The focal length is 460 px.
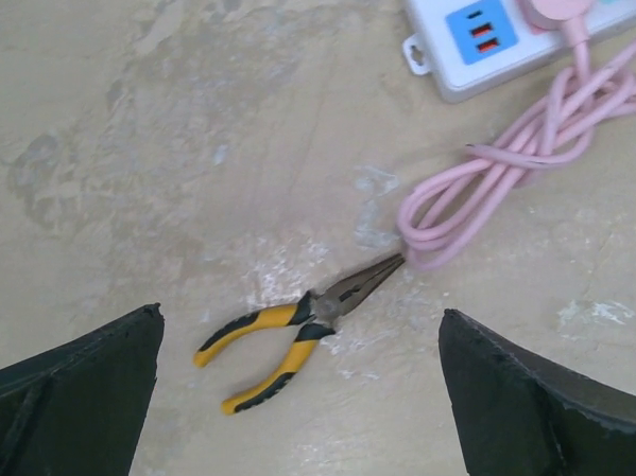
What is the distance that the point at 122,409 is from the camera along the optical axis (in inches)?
4.58

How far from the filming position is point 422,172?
0.308 meters

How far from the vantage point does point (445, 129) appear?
1.001ft

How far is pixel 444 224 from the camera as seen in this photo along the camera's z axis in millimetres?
278

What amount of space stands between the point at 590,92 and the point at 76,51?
356 mm

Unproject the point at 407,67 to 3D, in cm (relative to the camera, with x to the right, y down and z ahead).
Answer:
(6.1, -11.6, 31.0)

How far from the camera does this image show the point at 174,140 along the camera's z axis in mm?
338

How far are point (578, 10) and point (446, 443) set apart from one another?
275 mm

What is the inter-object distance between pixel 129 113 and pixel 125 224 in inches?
3.27

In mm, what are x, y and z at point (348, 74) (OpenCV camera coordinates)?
(21, -113, 317)

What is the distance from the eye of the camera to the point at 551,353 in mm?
292

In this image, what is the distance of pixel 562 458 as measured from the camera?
0.074 meters

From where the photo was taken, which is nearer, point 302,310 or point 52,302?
point 302,310

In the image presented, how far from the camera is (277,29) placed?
32.6cm

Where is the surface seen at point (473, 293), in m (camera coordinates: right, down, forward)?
(0.103, 0.037, 0.301)

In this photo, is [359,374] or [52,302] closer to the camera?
[359,374]

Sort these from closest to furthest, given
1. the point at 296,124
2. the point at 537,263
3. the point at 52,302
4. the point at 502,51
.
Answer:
the point at 502,51, the point at 537,263, the point at 296,124, the point at 52,302

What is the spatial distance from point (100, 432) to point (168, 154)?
264 mm

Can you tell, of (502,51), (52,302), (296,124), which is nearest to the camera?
(502,51)

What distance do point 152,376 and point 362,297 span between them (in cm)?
18.2

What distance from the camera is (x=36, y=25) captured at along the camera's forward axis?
35.9cm

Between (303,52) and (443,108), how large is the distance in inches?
4.16

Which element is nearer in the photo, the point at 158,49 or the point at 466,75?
the point at 466,75
